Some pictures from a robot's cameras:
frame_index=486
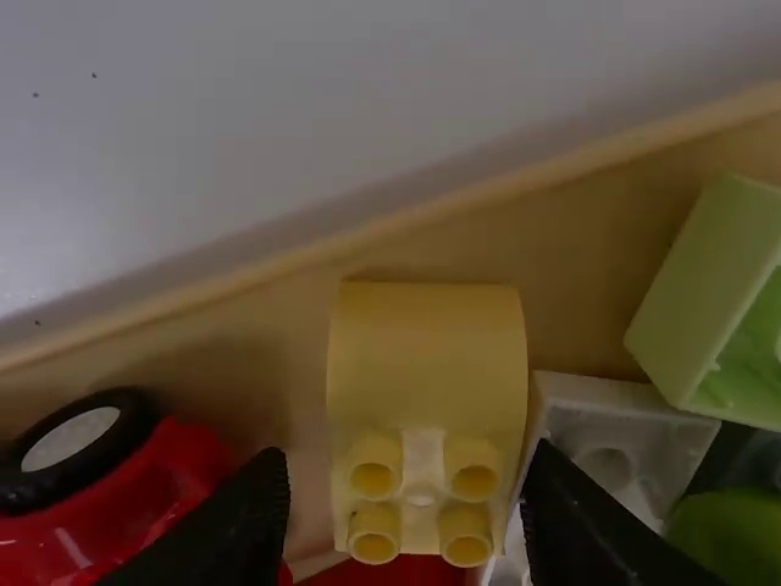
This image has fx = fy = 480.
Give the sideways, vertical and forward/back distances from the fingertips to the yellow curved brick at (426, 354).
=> right 0.1 inches, up 1.2 inches, back 0.2 inches
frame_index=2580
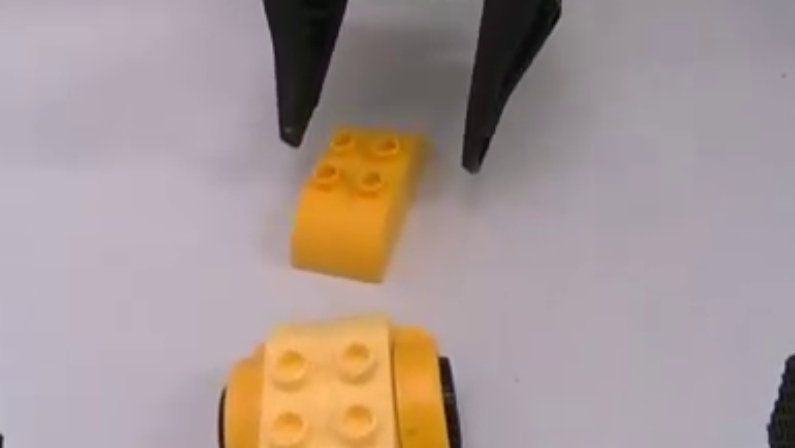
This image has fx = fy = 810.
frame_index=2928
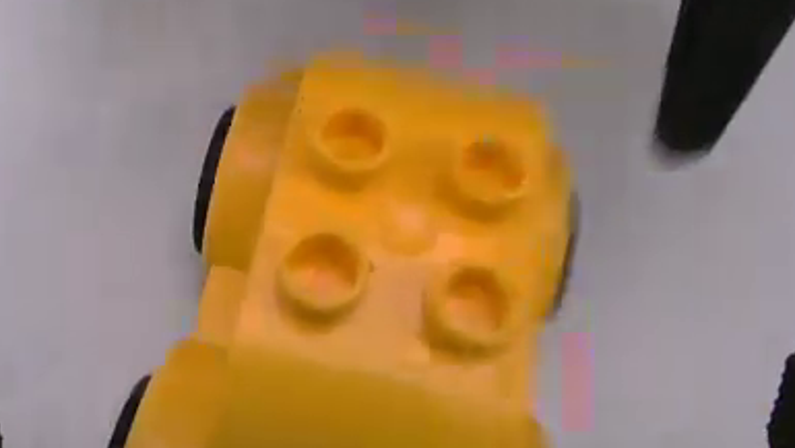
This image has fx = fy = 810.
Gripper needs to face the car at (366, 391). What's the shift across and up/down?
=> left 0.1 inches, up 0.3 inches
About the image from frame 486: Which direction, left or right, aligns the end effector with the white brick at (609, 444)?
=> right
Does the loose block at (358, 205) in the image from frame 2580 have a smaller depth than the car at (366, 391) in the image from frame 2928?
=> no
